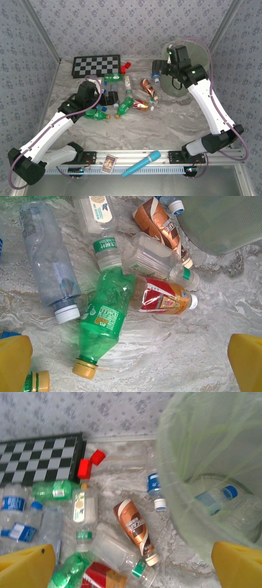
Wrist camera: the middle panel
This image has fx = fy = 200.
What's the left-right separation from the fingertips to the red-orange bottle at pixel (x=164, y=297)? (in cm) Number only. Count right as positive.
5.8
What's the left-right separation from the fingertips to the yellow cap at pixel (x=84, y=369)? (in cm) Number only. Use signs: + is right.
-5.5
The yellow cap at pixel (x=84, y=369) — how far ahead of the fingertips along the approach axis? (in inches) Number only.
4.0
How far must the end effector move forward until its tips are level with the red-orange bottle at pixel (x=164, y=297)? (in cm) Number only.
20.2
